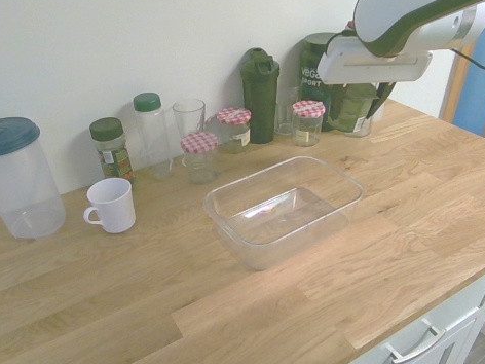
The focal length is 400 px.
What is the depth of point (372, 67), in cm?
69.6
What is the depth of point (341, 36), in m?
0.648
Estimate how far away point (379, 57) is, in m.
0.533
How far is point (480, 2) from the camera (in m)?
0.408
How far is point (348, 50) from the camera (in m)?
0.659
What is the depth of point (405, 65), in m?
0.706
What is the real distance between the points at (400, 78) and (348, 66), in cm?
11.5
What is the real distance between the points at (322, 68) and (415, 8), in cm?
24.1
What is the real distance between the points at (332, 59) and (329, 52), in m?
0.012
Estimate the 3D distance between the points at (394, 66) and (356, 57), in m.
0.082
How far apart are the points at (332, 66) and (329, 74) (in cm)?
1.7
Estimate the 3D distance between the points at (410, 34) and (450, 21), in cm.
6.3
